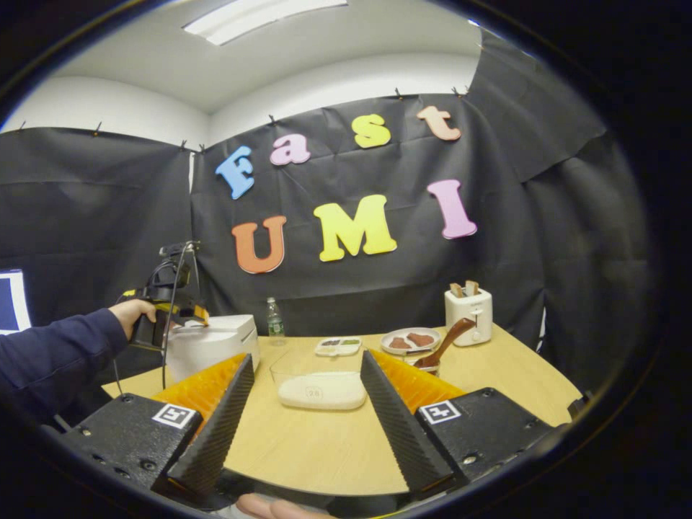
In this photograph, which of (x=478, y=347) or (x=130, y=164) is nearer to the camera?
(x=478, y=347)

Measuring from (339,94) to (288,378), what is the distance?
2.144m

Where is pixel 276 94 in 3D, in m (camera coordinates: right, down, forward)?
(-0.553, -1.799, 1.617)

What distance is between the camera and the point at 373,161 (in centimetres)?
105.1

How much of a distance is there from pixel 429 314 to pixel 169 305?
938 mm

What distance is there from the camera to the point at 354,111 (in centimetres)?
107.0

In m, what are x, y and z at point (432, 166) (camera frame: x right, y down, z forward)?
(0.432, -0.494, 0.991)

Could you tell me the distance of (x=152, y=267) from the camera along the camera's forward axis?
0.873 meters

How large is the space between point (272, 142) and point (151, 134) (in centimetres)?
127.0

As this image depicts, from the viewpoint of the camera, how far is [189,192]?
3.857 feet

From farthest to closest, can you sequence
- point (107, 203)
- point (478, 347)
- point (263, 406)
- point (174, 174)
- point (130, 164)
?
point (174, 174) → point (130, 164) → point (107, 203) → point (478, 347) → point (263, 406)

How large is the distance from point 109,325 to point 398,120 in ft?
4.719

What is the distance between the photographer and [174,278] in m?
0.355

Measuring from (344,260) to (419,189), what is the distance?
1.669 ft

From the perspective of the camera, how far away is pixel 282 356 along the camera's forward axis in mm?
716

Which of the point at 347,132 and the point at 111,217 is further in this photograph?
the point at 347,132

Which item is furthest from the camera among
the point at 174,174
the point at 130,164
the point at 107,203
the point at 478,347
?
the point at 174,174

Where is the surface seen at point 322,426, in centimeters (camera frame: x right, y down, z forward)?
(-2.4, 34.8, 32.6)

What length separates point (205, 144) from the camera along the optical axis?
124.1cm

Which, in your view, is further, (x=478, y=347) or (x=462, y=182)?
(x=462, y=182)

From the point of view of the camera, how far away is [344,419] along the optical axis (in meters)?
0.348

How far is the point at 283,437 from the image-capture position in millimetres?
288

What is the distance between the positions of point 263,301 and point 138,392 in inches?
30.70
